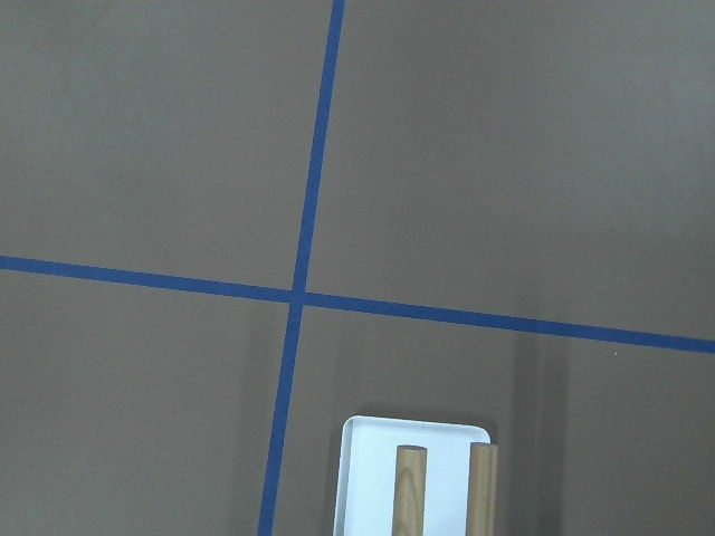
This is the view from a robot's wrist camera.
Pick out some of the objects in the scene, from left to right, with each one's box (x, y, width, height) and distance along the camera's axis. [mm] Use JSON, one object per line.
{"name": "white tray", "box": [334, 415, 156, 121], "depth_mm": 372}
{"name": "wooden dowel", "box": [392, 446, 35, 90], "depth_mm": 247}
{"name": "wooden dowel", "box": [466, 442, 32, 94], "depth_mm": 274}

